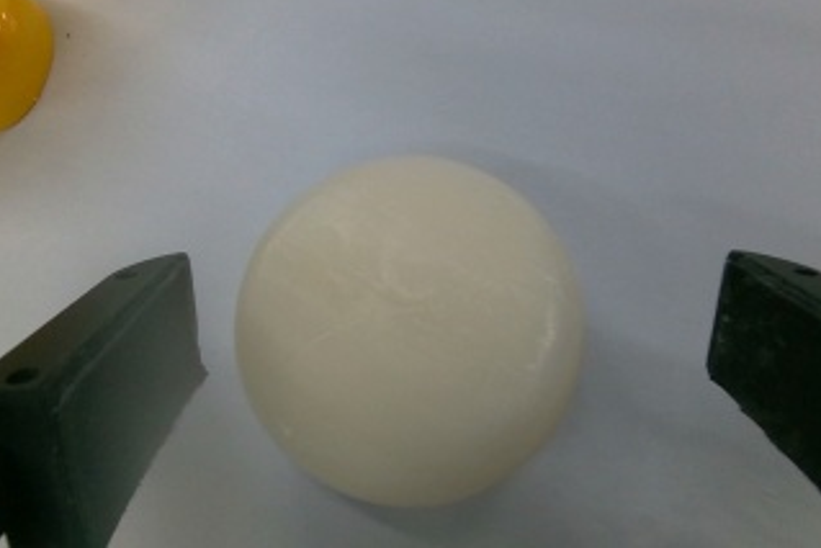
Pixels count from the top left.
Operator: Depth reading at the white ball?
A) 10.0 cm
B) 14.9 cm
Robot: A
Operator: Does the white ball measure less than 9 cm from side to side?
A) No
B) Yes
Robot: B
